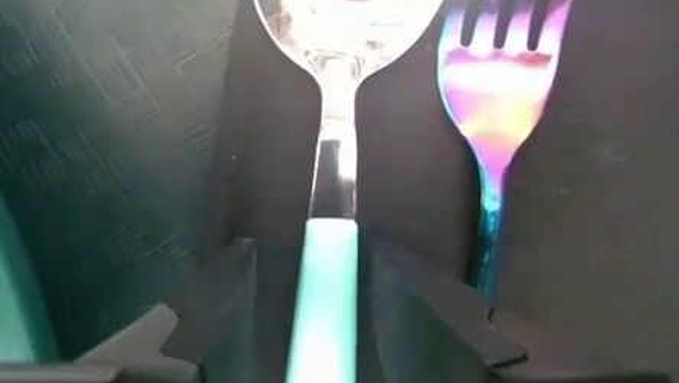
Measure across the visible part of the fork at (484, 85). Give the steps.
True size ≈ 2.1 cm
Edge pixels: (439, 73), (545, 102)
Size in the image = √((545 − 439)² + (102 − 73)²) = 110 px
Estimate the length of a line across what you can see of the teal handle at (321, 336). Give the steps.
True size ≈ 1.2 cm
Edge pixels: (292, 336), (355, 338)
Size in the image = √((355 − 292)² + (338 − 336)²) = 63 px
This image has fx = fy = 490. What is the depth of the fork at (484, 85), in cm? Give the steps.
Distance from the camera = focal length × true size ÷ size in the image = 490 × 2.1 ÷ 110 = 9.4 cm
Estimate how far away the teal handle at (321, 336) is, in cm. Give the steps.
Distance from the camera = focal length × true size ÷ size in the image = 490 × 1.2 ÷ 63 = 9.3 cm
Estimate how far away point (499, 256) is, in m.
0.101
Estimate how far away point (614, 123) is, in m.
0.096
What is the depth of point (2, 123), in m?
0.102
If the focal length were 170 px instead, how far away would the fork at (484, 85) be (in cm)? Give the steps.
Distance from the camera = focal length × true size ÷ size in the image = 170 × 2.1 ÷ 110 = 3.2 cm
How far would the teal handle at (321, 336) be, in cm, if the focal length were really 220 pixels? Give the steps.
Distance from the camera = focal length × true size ÷ size in the image = 220 × 1.2 ÷ 63 = 4.2 cm
